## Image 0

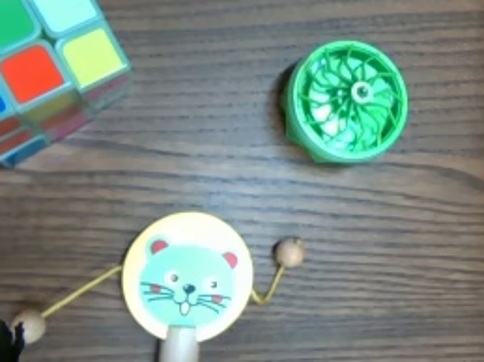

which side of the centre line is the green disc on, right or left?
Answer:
right
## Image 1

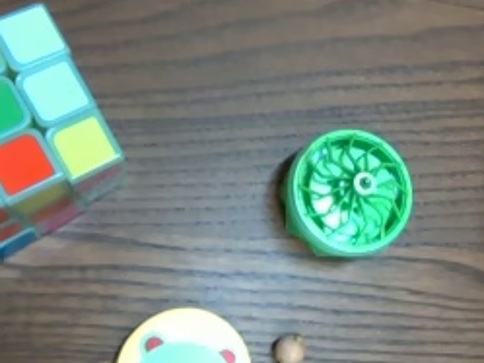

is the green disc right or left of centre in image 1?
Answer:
right
